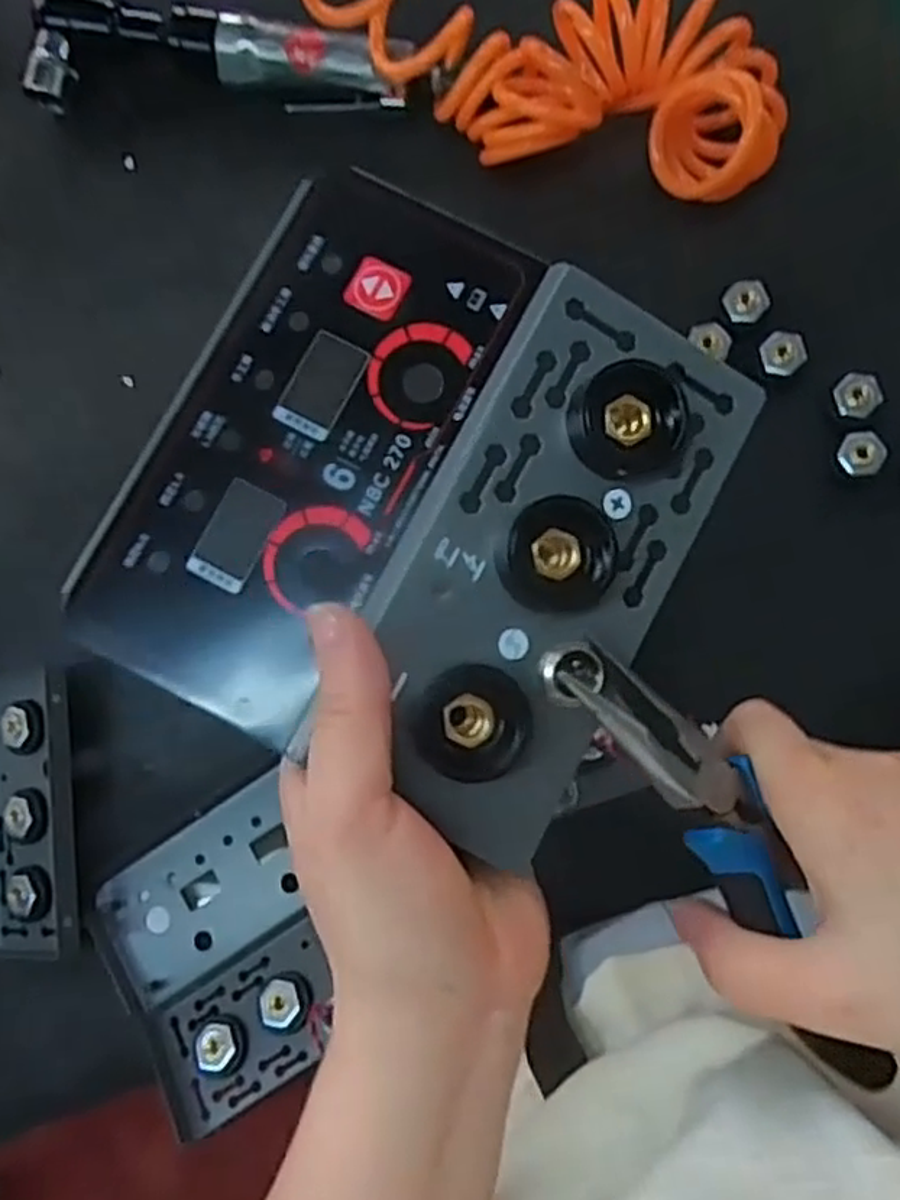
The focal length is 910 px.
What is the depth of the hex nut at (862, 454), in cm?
48.0
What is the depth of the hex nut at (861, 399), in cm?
48.5
